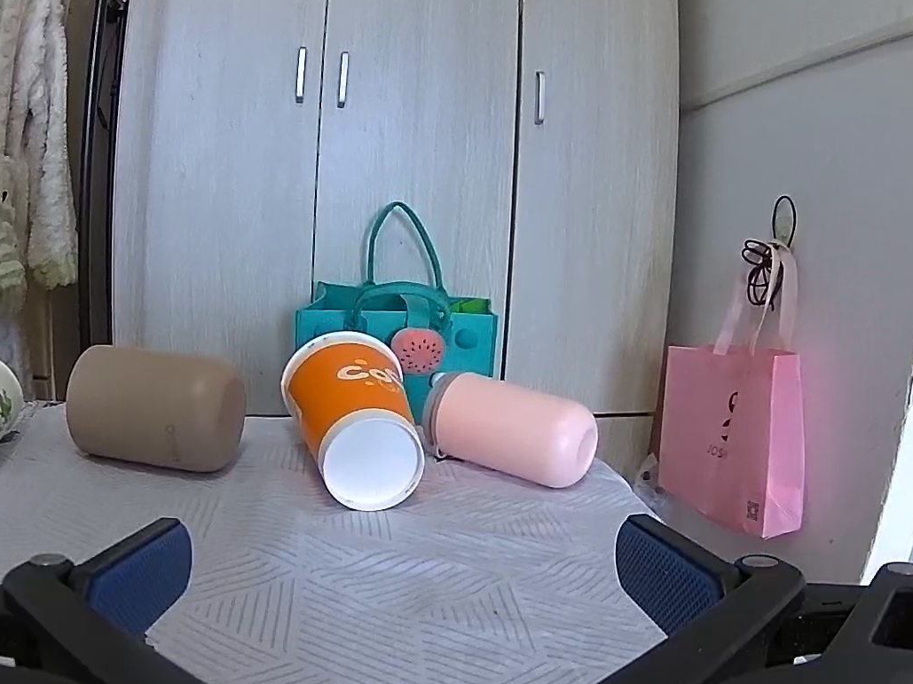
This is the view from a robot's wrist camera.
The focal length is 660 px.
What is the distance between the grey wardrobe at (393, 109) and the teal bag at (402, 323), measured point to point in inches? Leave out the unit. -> 15.5
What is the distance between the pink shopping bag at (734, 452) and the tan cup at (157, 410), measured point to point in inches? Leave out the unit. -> 32.0
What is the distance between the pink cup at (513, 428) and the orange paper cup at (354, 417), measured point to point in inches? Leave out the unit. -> 4.6
